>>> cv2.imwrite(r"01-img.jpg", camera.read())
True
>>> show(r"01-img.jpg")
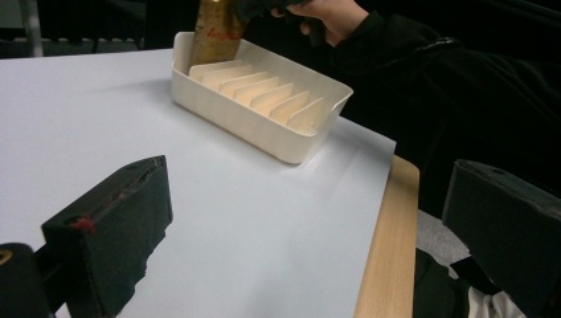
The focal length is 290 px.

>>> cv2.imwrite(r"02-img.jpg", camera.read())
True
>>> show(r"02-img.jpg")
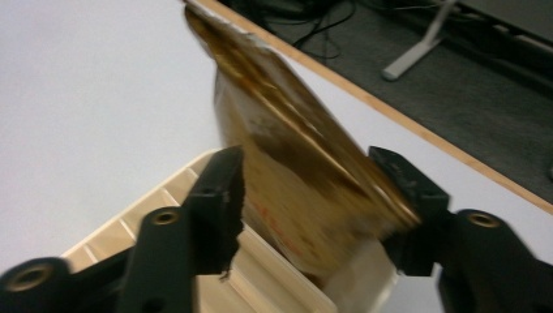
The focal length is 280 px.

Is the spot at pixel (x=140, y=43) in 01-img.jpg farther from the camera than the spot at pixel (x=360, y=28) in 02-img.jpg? Yes
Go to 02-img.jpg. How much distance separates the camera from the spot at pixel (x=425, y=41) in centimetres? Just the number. 140.9
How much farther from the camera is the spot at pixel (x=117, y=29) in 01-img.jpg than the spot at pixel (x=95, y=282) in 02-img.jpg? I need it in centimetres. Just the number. 217.5
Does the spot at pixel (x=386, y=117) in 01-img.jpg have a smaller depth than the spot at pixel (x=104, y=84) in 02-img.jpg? No
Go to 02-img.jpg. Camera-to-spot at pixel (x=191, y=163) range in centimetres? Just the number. 20.4
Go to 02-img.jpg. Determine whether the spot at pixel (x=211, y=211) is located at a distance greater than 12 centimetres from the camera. No
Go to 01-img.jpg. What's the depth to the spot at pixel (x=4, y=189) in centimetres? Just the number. 21.4
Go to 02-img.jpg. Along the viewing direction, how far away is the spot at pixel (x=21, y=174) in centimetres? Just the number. 24.7
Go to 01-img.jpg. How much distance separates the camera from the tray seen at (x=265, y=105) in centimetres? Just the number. 38.1
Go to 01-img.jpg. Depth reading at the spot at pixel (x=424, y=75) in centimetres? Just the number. 37.7
